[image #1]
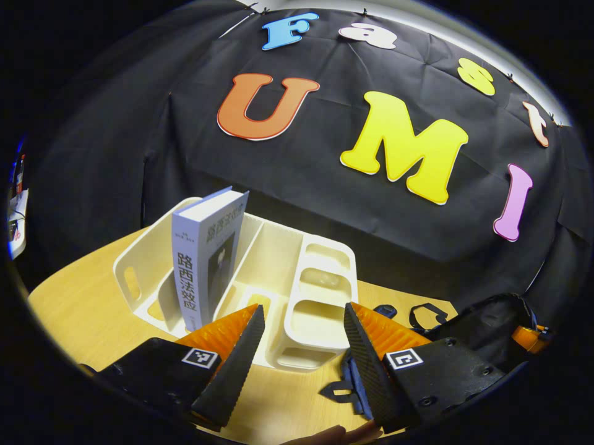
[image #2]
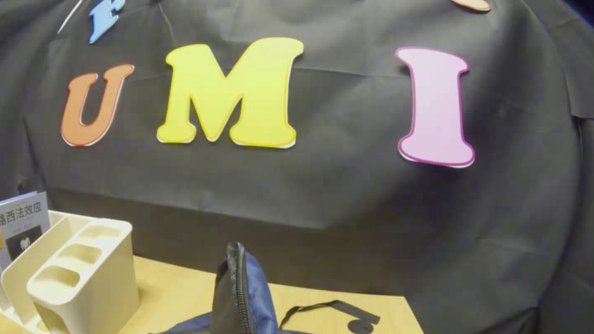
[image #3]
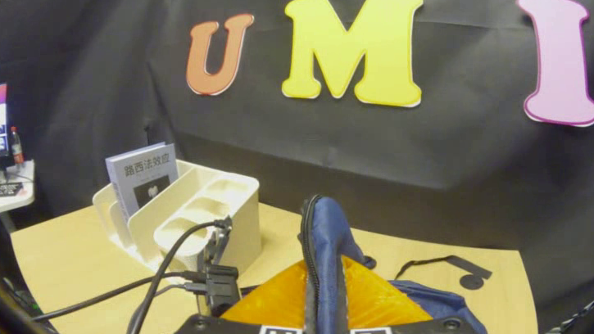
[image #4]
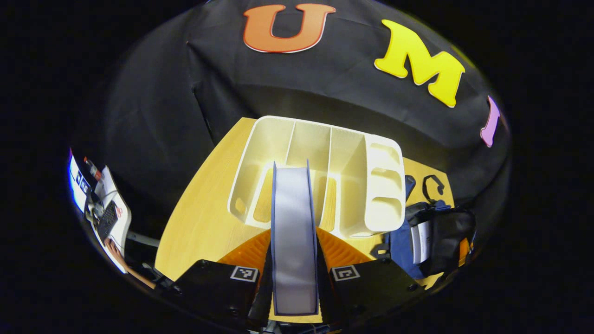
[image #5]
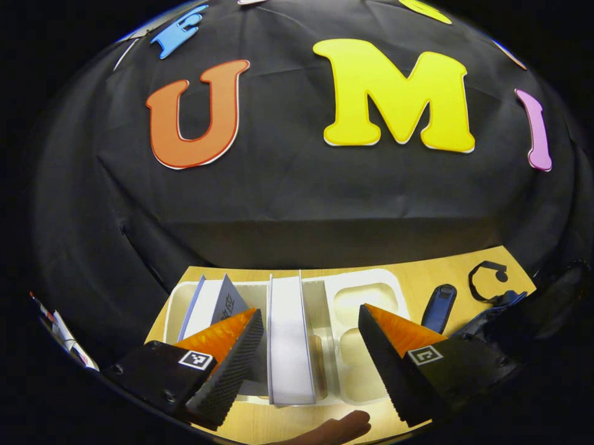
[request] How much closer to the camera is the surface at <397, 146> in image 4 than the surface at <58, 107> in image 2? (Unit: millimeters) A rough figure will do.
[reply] 413 mm
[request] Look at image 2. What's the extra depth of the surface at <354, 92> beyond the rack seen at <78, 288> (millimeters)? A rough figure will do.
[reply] 324 mm
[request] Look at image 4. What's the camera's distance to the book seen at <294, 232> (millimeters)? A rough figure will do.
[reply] 117 mm
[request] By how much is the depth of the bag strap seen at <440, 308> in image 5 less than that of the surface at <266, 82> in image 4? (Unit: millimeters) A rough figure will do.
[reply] 117 mm
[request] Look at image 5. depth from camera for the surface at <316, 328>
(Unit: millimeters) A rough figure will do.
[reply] 323 mm
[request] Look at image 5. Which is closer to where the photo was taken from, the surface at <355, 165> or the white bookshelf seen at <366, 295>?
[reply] the white bookshelf seen at <366, 295>
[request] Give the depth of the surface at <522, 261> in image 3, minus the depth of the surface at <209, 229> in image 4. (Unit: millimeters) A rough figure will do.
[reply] 153 mm
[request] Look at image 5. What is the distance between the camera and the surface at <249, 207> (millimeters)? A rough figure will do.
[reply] 430 mm
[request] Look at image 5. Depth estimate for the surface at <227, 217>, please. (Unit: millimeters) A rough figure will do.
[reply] 446 mm
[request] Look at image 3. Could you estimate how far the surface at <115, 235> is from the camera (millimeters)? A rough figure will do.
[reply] 516 mm
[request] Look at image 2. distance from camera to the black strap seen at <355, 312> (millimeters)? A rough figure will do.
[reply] 499 mm
